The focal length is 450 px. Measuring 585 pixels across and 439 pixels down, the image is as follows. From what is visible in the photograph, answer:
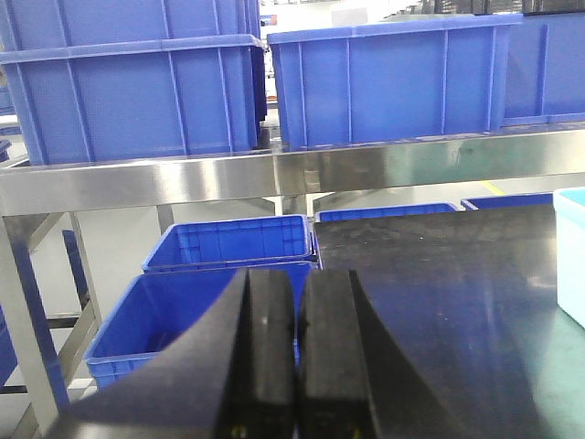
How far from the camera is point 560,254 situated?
1.269 feet

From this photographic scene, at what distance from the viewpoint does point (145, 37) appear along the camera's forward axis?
1.981 ft

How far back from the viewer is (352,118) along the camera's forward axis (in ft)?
2.151

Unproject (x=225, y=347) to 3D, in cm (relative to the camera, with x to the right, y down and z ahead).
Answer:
(-1.0, 2.6, 8.0)

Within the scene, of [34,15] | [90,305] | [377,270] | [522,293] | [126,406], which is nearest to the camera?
[126,406]

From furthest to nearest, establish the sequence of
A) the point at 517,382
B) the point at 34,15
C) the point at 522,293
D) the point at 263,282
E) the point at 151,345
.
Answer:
1. the point at 151,345
2. the point at 34,15
3. the point at 522,293
4. the point at 517,382
5. the point at 263,282

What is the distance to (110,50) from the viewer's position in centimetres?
59.6

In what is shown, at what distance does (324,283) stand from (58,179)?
593mm

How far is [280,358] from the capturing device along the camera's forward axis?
0.292 feet

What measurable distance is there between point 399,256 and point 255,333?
451 mm

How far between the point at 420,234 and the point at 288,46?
0.308 m

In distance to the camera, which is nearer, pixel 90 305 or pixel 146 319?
pixel 146 319

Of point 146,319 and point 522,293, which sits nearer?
point 522,293

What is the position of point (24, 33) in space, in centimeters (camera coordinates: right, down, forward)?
(-34.1, -21.7, 59.7)

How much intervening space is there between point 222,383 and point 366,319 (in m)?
0.038

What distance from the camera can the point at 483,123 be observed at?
66.4cm

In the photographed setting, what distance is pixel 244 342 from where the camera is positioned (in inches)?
3.50

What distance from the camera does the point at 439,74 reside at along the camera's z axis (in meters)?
0.641

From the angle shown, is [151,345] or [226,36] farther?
[151,345]

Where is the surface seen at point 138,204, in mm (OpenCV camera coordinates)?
(-202, 8, 628)

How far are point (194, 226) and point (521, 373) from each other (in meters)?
1.165

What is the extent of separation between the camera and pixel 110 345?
2.815ft

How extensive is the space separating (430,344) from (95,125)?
0.516 m
